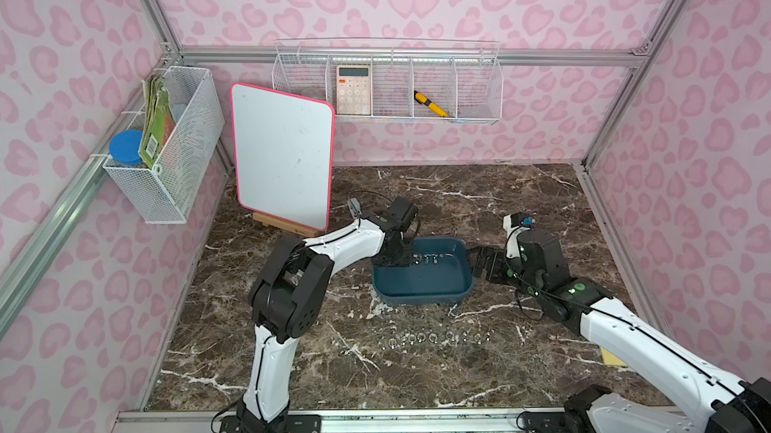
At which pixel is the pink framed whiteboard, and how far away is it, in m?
(277, 155), 1.360 m
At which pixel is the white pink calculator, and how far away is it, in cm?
(354, 81), 96.4 cm
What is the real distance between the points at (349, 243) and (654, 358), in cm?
44.6
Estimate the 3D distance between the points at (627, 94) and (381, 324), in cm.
90.5
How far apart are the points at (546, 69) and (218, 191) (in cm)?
105.5
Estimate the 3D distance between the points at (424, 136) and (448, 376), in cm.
69.0
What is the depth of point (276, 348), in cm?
56.3
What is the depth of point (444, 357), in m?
0.847
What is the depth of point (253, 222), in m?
1.086
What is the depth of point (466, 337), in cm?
87.3
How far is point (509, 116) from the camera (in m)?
1.139
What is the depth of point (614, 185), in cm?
116.0
